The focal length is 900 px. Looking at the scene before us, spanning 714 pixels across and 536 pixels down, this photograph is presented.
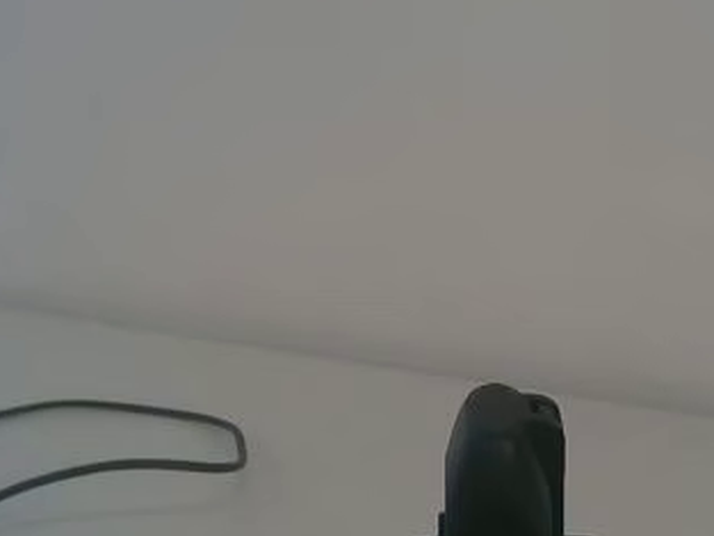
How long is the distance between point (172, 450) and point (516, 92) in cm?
30.4

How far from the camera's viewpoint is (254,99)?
63.2 cm

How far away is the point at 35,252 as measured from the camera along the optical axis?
2.472 feet

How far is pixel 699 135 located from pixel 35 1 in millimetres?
457

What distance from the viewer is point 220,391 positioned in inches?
24.10

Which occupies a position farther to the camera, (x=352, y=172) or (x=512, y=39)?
(x=352, y=172)

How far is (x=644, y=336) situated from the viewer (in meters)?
0.581

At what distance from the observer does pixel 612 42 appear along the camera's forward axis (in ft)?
1.740

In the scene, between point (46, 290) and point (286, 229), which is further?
point (46, 290)

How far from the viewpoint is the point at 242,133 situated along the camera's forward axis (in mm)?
645

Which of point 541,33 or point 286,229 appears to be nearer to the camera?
point 541,33

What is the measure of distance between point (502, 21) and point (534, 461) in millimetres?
442

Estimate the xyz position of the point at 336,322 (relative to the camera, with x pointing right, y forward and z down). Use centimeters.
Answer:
(-1.4, 66.9, 4.1)

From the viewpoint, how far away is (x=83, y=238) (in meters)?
0.730

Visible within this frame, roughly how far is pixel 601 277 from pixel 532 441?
448mm

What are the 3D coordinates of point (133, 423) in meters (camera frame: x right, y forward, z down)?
(-0.139, 0.575, 0.098)

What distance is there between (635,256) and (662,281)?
0.96 inches

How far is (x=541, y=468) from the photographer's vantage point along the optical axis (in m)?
0.153

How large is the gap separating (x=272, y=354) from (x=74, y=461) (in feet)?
0.553

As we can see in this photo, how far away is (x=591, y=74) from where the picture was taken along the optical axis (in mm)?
541

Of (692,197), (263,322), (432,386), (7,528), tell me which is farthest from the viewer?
(263,322)

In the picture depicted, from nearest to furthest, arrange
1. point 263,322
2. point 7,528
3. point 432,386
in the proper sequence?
point 7,528 → point 432,386 → point 263,322

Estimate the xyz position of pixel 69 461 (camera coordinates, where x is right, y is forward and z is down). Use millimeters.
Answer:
(-168, 541, 115)
